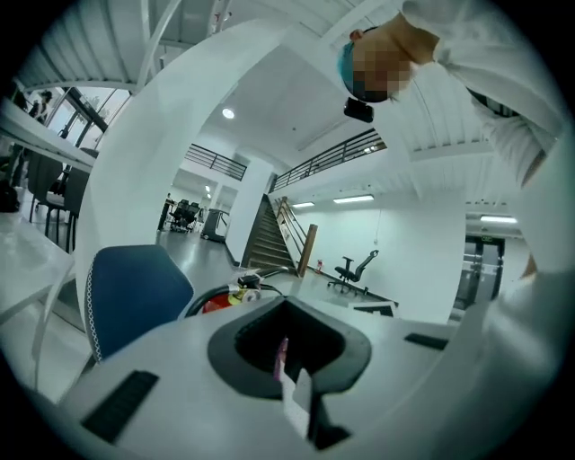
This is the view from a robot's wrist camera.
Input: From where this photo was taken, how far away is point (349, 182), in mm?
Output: Point (349, 182) sits about 2786 mm away.
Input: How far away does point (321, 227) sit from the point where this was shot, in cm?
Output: I'd estimate 429.9 cm.
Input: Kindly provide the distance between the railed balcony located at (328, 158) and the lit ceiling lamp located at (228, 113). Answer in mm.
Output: Estimated: 4156 mm.
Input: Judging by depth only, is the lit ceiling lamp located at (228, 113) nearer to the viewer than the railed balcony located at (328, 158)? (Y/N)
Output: N
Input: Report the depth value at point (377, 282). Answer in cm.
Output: Close to 245.3 cm.
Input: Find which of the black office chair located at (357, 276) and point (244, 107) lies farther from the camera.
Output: I think point (244, 107).
